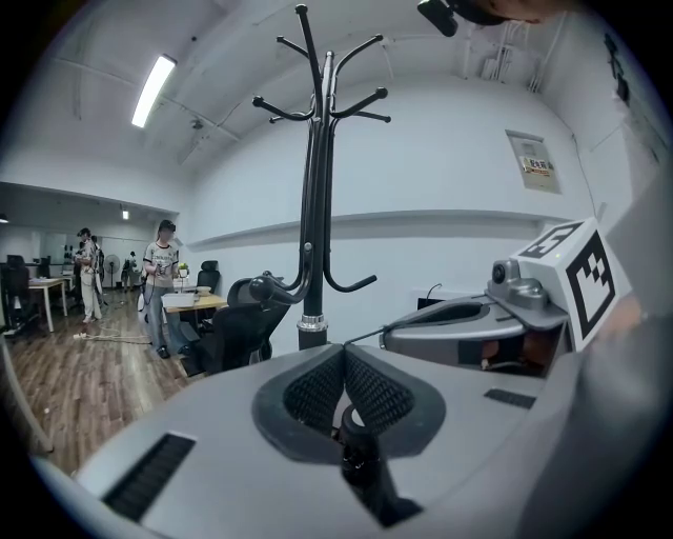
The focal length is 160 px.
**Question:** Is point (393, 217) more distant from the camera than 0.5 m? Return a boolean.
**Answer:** True

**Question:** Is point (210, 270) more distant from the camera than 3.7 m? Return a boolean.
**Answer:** False

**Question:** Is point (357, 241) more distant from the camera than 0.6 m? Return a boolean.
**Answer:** True

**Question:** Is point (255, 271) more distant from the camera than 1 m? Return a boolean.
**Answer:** True

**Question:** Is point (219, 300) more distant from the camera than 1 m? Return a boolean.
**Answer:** True

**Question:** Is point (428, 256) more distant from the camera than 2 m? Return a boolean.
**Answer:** False

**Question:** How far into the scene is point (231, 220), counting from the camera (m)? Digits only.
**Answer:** 1.77

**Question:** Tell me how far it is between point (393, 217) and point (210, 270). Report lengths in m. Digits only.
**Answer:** 2.63

